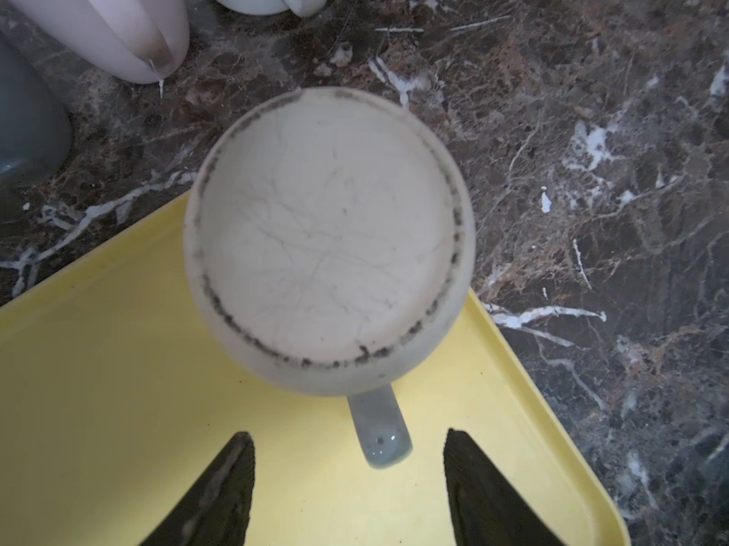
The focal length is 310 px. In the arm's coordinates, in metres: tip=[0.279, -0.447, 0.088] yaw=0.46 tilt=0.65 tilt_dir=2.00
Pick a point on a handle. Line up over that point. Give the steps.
Handle: at (382, 432)
Spot straight below the gripper: (343, 406)
Offset right in the picture: about 0.013 m
Offset up in the picture: about 0.003 m
Picture right, in the arm's axes = (cos(yaw), sin(yaw)) = (cos(0.46), sin(0.46)) = (0.896, 0.444)
Picture up, in the arm's axes = (-sin(yaw), cos(yaw)) = (-0.444, 0.896)
Move = offset right * picture right + offset up * picture up = 0.013 * (0.896, 0.444) + 0.003 * (-0.444, 0.896) = (0.010, 0.008) m
Goal = tip + move = (0.279, -0.447) + (0.010, 0.008) = (0.289, -0.439) m
Distance to move = sqrt(0.010^2 + 0.008^2) = 0.013 m
Lined up before moving (within 0.02 m)? 0.013 < 0.02, so yes
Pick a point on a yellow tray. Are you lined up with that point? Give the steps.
Yellow tray: at (84, 401)
Spot straight below the gripper: (343, 406)
Offset right in the picture: about -0.135 m
Offset up in the picture: about 0.004 m
Picture right, in the arm's axes = (cos(yaw), sin(yaw)) = (cos(0.46), sin(0.46)) = (0.896, 0.444)
Picture up, in the arm's axes = (-sin(yaw), cos(yaw)) = (-0.444, 0.896)
Move = offset right * picture right + offset up * picture up = -0.135 * (0.896, 0.444) + 0.004 * (-0.444, 0.896) = (-0.123, -0.056) m
Goal = tip + move = (0.279, -0.447) + (-0.123, -0.056) = (0.156, -0.503) m
Distance to move = sqrt((-0.123)^2 + (-0.056)^2) = 0.135 m
Lined up (within 0.02 m)? 0.135 >= 0.02, so no
